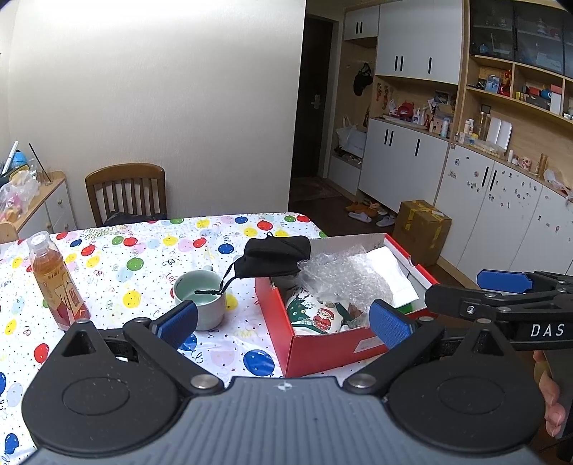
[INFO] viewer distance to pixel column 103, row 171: 1.05 meters
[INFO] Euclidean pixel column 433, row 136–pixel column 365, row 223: 1.02 meters
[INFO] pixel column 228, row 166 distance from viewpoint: 1.35 meters
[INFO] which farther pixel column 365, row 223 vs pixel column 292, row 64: pixel column 365, row 223
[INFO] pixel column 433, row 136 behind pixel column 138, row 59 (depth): 0.85 meters
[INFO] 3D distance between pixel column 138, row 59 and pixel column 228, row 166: 0.74 meters
